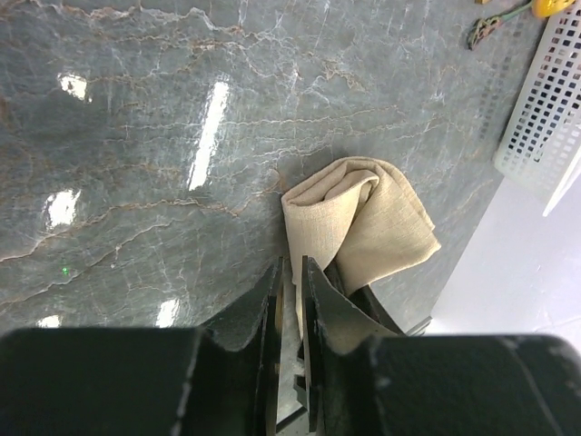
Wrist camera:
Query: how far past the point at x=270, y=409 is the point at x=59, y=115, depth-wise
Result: 0.023m
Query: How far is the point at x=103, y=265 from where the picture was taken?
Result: 0.162m
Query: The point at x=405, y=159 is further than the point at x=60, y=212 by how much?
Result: 0.199m
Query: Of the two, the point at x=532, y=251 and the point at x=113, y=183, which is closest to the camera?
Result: The point at x=113, y=183
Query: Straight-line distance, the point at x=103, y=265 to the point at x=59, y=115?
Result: 0.070m
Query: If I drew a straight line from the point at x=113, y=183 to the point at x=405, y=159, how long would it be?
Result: 0.264m
